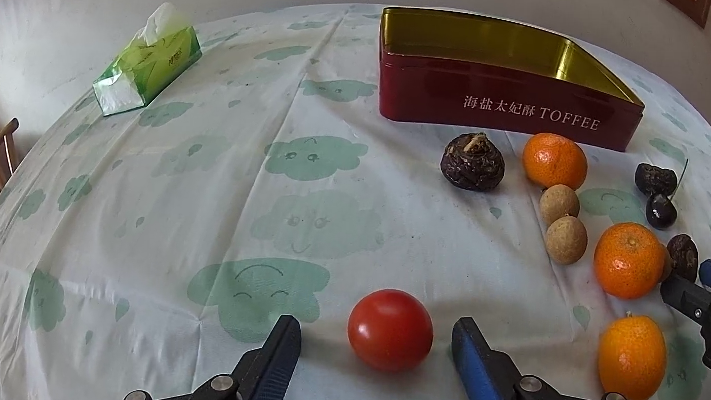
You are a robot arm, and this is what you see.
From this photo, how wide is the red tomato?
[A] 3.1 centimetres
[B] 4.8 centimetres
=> A
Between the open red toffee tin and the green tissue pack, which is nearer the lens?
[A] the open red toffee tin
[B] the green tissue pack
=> A
